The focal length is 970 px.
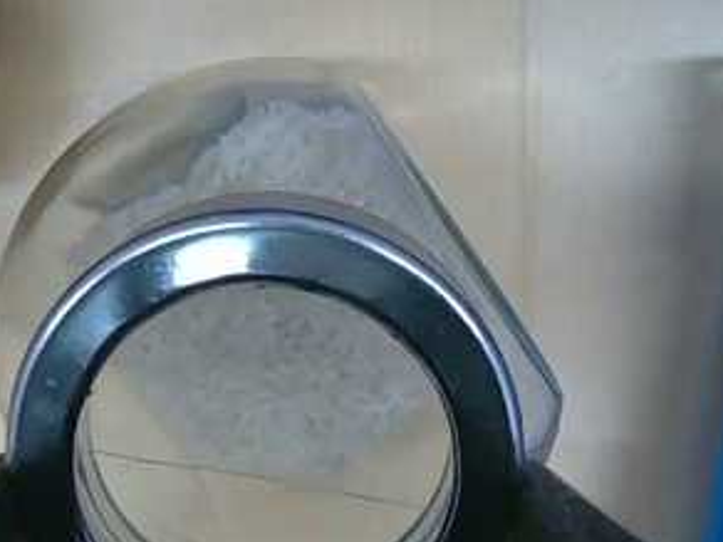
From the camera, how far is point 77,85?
22.2 cm

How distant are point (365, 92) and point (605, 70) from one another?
5.3cm

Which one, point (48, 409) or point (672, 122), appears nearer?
point (48, 409)

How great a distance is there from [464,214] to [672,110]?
51 mm

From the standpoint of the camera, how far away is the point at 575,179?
0.744ft

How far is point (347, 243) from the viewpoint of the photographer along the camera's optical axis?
11.8 cm

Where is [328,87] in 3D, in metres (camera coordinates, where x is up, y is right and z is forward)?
(0.041, -0.008, 0.222)

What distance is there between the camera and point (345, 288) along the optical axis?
0.120 m

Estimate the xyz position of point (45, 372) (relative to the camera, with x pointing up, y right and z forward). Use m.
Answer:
(-0.013, -0.040, 0.120)

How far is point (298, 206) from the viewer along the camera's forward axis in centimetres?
12.2

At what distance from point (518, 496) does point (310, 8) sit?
0.133m

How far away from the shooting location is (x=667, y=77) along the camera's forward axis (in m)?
0.223

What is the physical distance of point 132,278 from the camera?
0.390 feet

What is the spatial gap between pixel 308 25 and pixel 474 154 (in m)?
0.047

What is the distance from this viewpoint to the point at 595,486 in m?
0.240

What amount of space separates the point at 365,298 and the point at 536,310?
0.392ft

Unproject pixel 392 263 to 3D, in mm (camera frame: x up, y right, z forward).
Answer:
(1, 4, 119)

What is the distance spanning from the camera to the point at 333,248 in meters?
0.119

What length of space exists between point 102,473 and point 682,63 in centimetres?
15.8

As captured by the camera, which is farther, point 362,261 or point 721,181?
point 721,181

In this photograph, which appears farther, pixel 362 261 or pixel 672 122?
pixel 672 122
